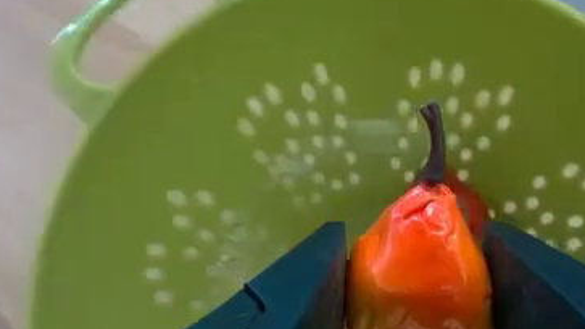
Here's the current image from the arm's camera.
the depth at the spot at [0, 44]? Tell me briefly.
Depth: 23.4 cm.
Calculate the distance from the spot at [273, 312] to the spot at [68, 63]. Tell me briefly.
Around 8.9 cm, point to point.
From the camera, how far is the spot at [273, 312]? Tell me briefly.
Maybe 6.9 cm.
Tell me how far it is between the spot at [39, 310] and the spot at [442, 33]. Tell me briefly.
It's about 11.6 cm.
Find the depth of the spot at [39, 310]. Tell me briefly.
Somewhere near 12.0 cm.
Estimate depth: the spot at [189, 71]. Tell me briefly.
About 13.9 cm.
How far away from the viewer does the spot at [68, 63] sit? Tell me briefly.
Roughly 13.0 cm from the viewpoint.
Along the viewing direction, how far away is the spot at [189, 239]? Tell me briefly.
15.7 cm, roughly.
